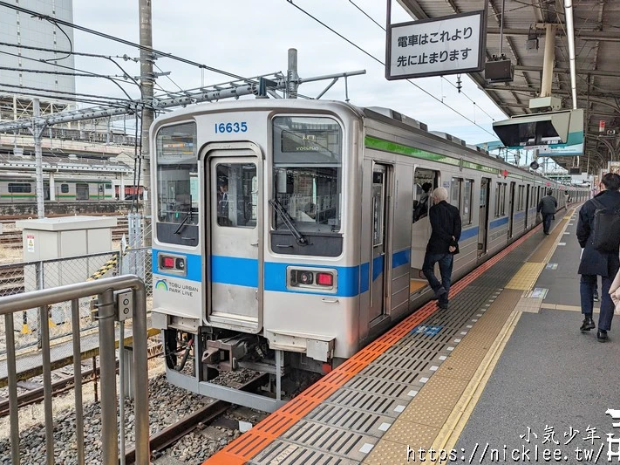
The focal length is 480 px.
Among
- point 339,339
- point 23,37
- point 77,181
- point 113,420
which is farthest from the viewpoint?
point 23,37

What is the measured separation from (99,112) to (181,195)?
44.8 feet

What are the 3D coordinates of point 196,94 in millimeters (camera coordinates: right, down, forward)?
(-3123, -3802, 13300)

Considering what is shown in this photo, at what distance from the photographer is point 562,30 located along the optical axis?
39.2ft

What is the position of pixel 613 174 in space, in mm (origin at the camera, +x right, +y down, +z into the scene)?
(2974, -564, 4623)

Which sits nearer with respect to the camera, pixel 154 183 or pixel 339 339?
pixel 339 339

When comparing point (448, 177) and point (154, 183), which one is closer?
point (154, 183)

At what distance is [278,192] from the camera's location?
450cm

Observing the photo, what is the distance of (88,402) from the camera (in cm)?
581

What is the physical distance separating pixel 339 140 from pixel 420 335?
7.77 feet

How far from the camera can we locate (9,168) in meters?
29.9

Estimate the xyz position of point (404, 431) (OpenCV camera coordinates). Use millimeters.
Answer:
(626, 1320, 3167)

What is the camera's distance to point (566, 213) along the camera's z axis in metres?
33.1

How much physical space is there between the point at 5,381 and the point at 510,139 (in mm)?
11165

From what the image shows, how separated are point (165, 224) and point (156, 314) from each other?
973 millimetres

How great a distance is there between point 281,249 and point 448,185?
12.3 feet

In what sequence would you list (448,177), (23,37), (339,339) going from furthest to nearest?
(23,37) > (448,177) > (339,339)

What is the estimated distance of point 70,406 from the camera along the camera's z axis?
5.62 metres

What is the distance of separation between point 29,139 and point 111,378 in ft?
155

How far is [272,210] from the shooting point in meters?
4.50

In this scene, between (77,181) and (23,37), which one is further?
(23,37)

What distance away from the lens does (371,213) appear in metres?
4.78

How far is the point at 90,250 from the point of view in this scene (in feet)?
32.2
